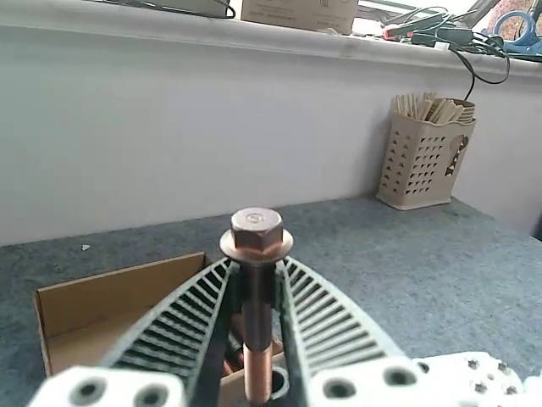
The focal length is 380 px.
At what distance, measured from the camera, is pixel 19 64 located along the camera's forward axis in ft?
1.23

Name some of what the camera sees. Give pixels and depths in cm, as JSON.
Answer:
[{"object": "pale wall", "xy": [168, 127], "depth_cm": 47.6}]

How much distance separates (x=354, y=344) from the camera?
0.283ft

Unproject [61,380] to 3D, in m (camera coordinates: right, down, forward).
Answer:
(-0.040, 0.034, 0.073)

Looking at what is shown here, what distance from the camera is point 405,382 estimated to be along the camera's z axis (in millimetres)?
75

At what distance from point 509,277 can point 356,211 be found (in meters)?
0.23

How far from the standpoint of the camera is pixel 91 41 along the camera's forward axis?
396 mm

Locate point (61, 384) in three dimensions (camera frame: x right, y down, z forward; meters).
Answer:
(-0.039, 0.034, 0.072)

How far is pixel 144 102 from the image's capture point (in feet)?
1.47

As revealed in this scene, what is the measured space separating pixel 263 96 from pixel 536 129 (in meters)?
0.65

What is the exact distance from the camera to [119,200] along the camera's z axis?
48.7cm

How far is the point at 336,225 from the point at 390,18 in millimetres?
521

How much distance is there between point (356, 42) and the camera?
20.06 inches

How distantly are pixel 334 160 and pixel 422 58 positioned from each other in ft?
0.65

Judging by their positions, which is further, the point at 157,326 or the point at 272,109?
the point at 272,109

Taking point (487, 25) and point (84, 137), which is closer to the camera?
point (84, 137)

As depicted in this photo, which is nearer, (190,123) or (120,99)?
(120,99)

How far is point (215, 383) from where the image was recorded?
9.5 cm
